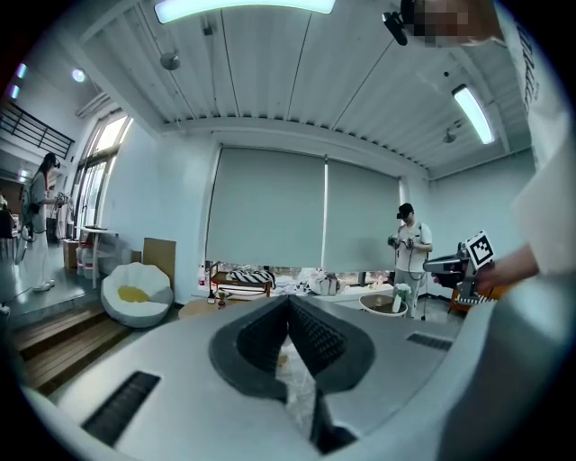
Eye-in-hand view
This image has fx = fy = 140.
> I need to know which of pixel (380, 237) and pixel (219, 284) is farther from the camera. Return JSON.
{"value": "pixel (380, 237)"}
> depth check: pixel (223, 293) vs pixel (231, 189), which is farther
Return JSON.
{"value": "pixel (231, 189)"}
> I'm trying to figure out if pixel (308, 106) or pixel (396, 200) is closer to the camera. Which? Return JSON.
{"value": "pixel (308, 106)"}
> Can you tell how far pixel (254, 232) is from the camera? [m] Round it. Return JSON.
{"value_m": 1.9}
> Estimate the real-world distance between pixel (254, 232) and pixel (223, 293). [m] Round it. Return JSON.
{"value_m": 0.9}
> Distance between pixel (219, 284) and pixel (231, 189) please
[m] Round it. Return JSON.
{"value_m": 1.4}
